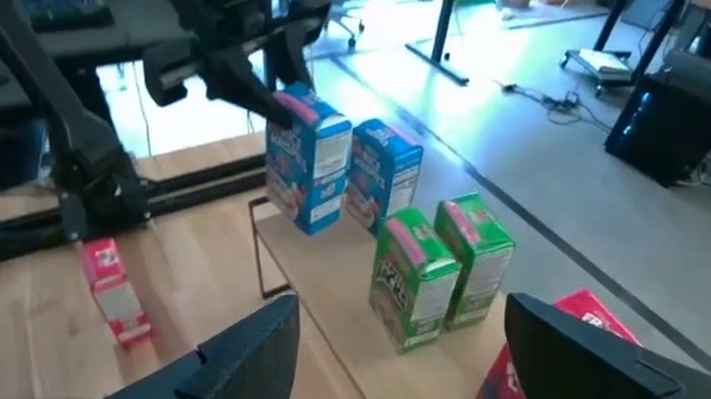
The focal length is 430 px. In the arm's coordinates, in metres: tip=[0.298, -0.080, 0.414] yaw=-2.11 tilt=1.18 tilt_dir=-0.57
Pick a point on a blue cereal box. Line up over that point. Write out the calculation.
Blue cereal box: at (310, 146)
Where the gripper would land: below the picture
Gap right in the picture ≈ -0.052 m
Gap up in the picture ≈ 0.244 m
Picture right, in the arm's axes = (cos(yaw), sin(yaw)) = (cos(-2.11), sin(-2.11)) = (-0.513, -0.858)
Picture up, in the arm's axes = (-sin(yaw), cos(yaw)) = (0.858, -0.513)
Move = gap right × picture right + gap up × picture up = -0.052 × (-0.513, -0.858) + 0.244 × (0.858, -0.513) = (0.236, -0.081) m
Target = tip + move = (0.298, -0.080) + (0.236, -0.081) = (0.534, -0.161) m
Length of the move = √(0.236² + (-0.081)²) = 0.250 m
Lined up before moving (within 0.02 m)? 0.250 ≥ 0.02, so no
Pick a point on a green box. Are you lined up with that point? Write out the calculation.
Green box: at (416, 265)
Where the gripper would land: below the picture
Gap right in the picture ≈ 0.038 m
Gap up in the picture ≈ 0.165 m
Picture right, in the arm's axes = (cos(yaw), sin(yaw)) = (cos(-2.11), sin(-2.11)) = (-0.513, -0.858)
Picture up, in the arm's axes = (-sin(yaw), cos(yaw)) = (0.858, -0.513)
Move = gap right × picture right + gap up × picture up = 0.038 × (-0.513, -0.858) + 0.165 × (0.858, -0.513) = (0.122, -0.117) m
Target = tip + move = (0.298, -0.080) + (0.122, -0.117) = (0.420, -0.197) m
Length of the move = √(0.122² + (-0.117)²) = 0.169 m
Lined up (within 0.02 m)? 0.169 ≥ 0.02, so no
